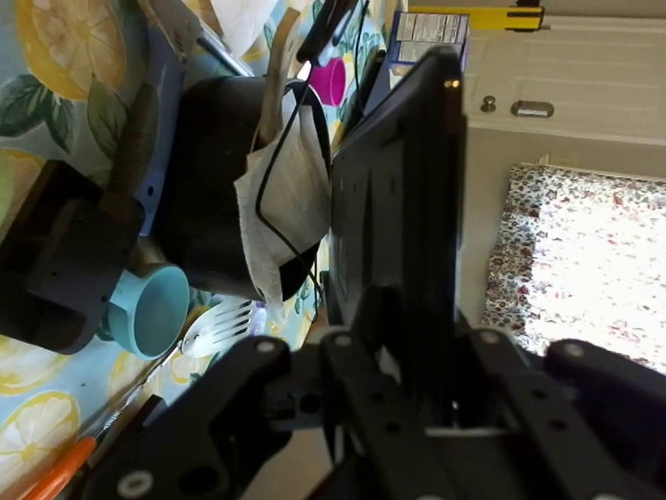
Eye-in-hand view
(1) Depth estimate for point (384, 395), please. Answer in millimeters.
Solution: About 97 mm.
(2) Which one is less deep in the scene, point (660, 247) or point (590, 94)?
Solution: Point (660, 247).
(3) Along the viewing direction, how far away is point (260, 89) (millimeters)?
Solution: About 377 mm.
(4) Of point (660, 303) and point (566, 435), which has the smaller depth?
Solution: Point (566, 435).
(5) Please report the distance between the lens and point (603, 399). Answer in millimeters.
Solution: About 111 mm.
